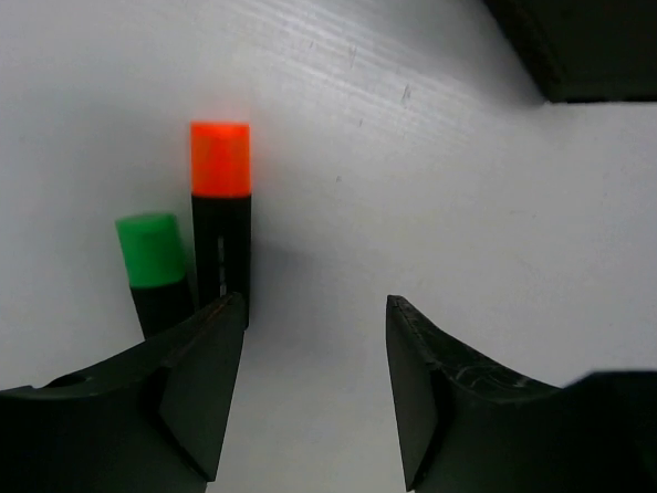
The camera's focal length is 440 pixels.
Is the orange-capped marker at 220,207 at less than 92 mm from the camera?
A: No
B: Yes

A

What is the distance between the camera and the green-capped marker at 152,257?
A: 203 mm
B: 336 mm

A

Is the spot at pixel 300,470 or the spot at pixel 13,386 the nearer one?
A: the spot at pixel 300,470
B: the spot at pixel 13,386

B

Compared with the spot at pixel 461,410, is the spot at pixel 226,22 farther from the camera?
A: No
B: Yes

B

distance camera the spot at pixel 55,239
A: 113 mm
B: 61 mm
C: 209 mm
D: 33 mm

C

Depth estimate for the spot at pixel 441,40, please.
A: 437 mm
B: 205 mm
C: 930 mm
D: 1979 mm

B

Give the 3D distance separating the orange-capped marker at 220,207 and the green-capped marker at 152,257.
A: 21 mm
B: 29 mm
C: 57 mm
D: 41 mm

D

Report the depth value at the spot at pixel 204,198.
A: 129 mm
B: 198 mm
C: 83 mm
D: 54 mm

B

